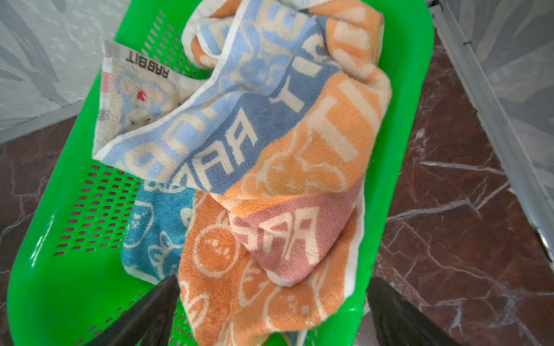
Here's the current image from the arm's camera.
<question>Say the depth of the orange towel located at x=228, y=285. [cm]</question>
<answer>19.2 cm</answer>
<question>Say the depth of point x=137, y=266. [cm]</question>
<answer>22.5 cm</answer>
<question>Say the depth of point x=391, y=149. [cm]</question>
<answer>13.9 cm</answer>
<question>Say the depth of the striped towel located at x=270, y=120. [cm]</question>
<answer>16.4 cm</answer>
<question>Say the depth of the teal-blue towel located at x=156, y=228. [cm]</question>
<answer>24.1 cm</answer>
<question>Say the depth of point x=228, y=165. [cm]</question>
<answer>18.3 cm</answer>
